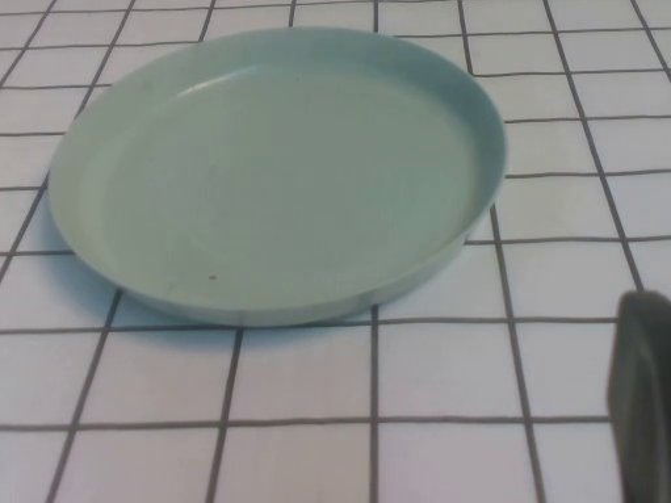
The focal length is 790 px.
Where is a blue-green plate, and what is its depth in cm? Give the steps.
Pixel: (272, 175)
Edge pixels: (51, 203), (506, 150)
Size in pixels = √((506 - 51)² + (203 - 150)²) = 458 px
Actual size ≈ 18.7 cm
Distance from the camera = focal length × actual size / size in pixels = 790 × 18.7 / 458 = 32.3 cm
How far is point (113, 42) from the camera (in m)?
0.467
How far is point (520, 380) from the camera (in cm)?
26.8
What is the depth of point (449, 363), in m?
0.275
